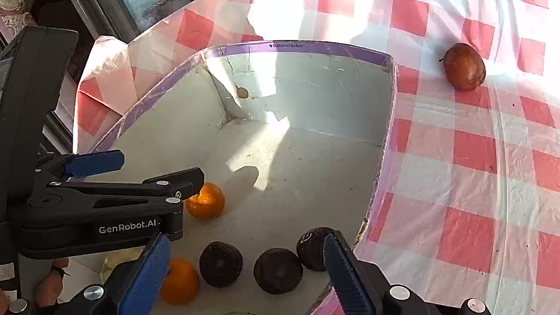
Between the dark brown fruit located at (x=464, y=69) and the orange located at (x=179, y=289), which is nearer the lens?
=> the orange
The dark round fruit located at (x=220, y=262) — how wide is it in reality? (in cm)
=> 4.0 cm
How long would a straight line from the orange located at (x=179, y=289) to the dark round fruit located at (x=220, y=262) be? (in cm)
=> 4.5 cm
